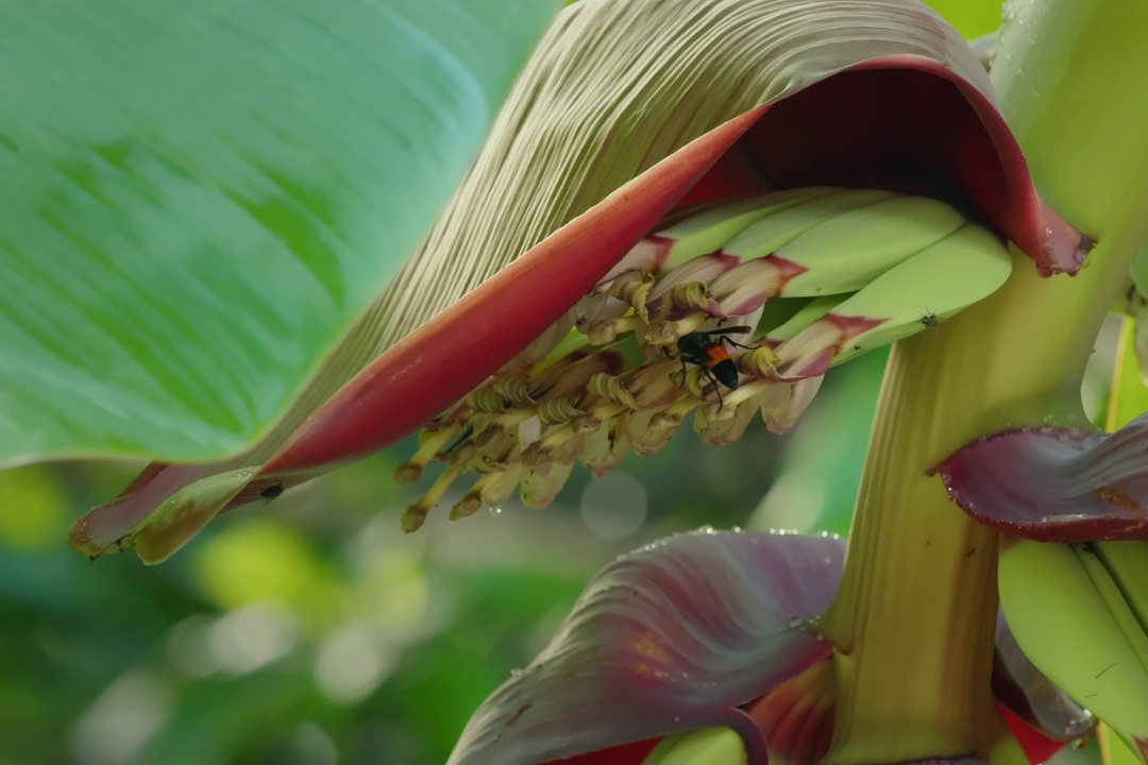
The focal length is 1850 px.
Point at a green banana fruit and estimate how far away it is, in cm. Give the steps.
Position in the image: (831, 250)
Edges: (709, 290), (954, 208)
Size in pixels = sqrt((954 - 709)**2 + (290 - 208)**2) = 258 px
Real size ~ 6.3 cm
Depth = focal length * real size / size in pixels = 1850 * 6.3 / 258 = 45.2 cm
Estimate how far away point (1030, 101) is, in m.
0.504
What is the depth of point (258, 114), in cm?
38.8
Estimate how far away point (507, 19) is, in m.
0.427
